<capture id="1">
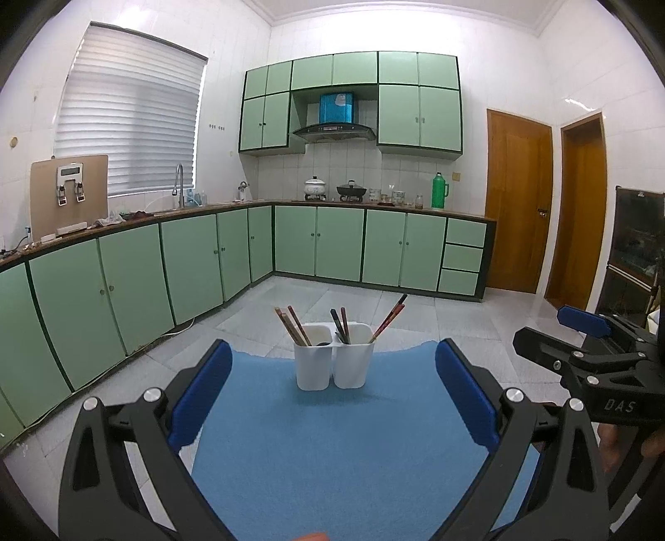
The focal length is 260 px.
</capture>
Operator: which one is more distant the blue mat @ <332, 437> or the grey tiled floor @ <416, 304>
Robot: grey tiled floor
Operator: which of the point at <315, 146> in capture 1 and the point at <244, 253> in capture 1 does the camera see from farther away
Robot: point at <315, 146> in capture 1
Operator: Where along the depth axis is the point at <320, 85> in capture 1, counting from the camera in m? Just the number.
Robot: 2.0
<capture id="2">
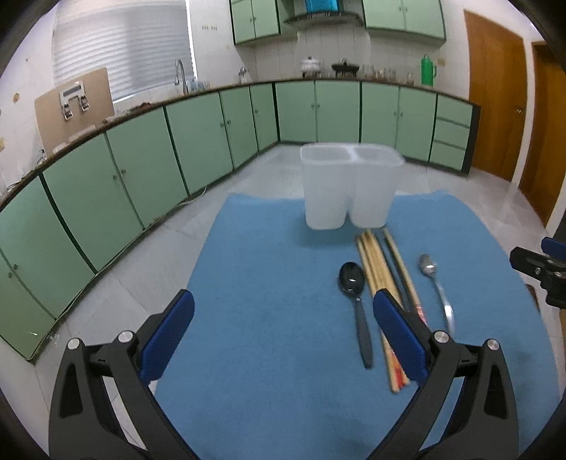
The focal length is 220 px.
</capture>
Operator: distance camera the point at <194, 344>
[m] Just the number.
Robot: 0.2
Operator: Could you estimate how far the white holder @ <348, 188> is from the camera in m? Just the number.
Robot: 0.3
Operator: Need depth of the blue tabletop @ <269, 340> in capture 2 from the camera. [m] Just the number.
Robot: 0.2
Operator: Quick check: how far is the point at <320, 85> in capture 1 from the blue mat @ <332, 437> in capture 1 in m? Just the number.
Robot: 2.7
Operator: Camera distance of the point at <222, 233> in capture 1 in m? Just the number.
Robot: 1.7
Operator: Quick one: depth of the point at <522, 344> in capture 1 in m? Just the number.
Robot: 0.1
